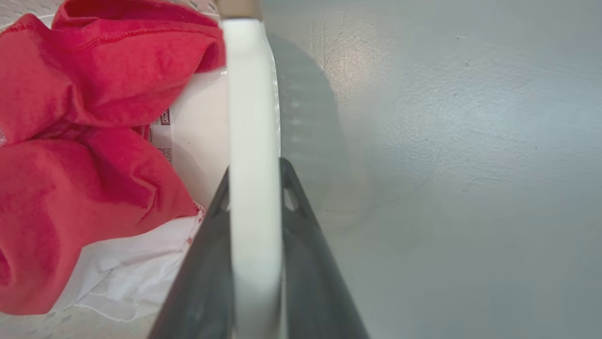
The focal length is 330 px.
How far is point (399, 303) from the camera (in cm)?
20.5
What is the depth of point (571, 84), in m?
0.171
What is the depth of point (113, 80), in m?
0.181
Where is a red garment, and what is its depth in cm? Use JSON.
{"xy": [24, 160], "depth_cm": 15.9}
